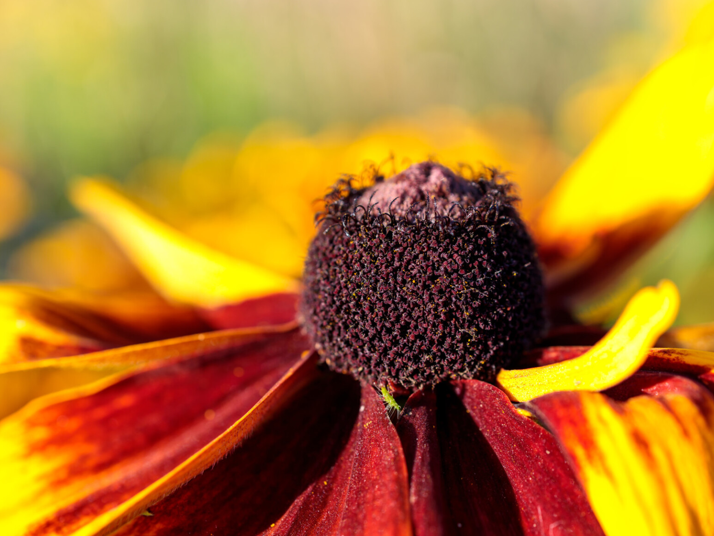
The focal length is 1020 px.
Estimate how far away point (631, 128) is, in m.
0.11
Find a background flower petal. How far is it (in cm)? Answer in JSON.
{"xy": [649, 159], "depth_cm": 10.7}
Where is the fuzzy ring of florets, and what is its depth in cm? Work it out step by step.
Pixel: (421, 279)
Endpoints: (302, 295), (537, 264)
Span in pixels = √((537 − 302)² + (295 − 264)²) = 237 px
Actual span ≈ 2.0 cm
Distance = focal length × actual span / span in pixels = 1020 × 2.0 / 237 = 8.6 cm
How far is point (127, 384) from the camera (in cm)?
9.8
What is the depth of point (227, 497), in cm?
8.3
